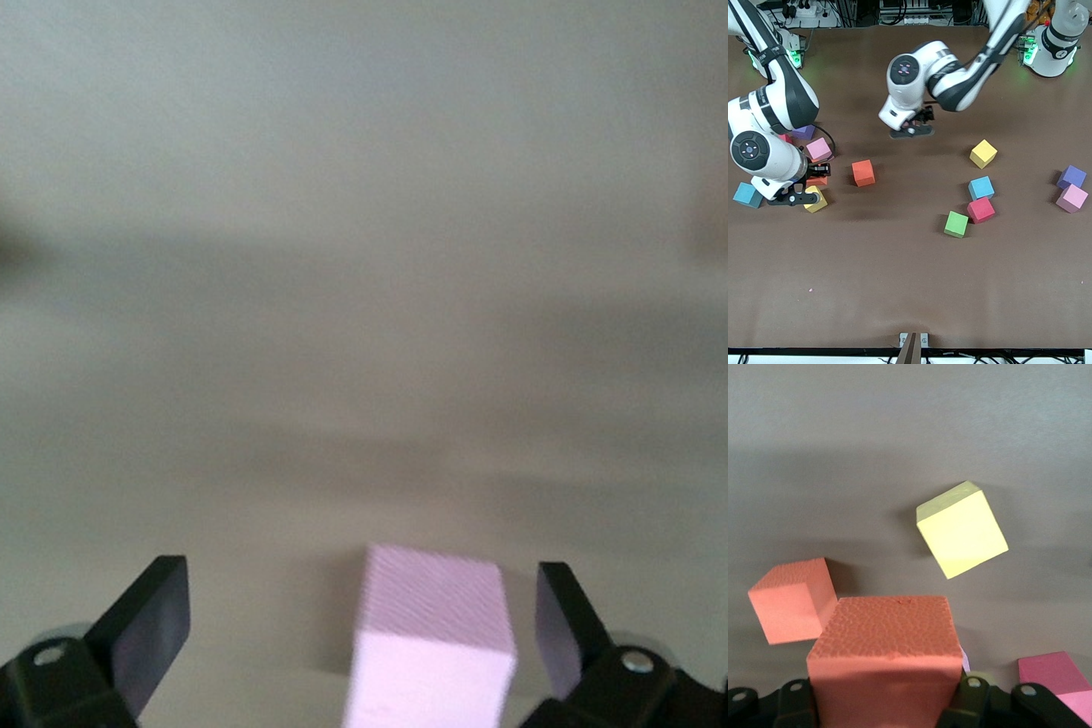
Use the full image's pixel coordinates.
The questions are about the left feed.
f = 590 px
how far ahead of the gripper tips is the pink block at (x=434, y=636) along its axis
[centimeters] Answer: About 6.5 centimeters.
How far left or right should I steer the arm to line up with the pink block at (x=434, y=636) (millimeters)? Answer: Right 24 millimeters.
